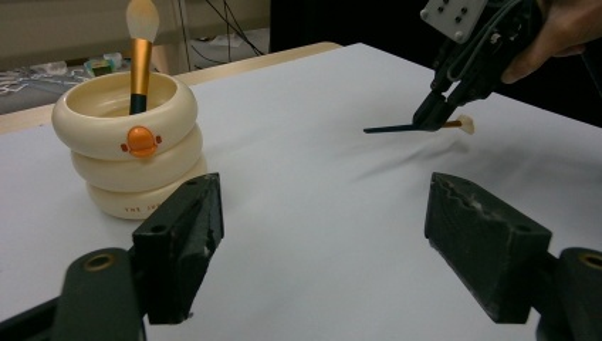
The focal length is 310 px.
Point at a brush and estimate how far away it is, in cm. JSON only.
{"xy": [141, 13], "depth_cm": 24.8}
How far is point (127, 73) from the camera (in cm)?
26.7
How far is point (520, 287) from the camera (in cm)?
6.9
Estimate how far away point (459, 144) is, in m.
0.394
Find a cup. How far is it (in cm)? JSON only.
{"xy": [137, 152], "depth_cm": 21.2}
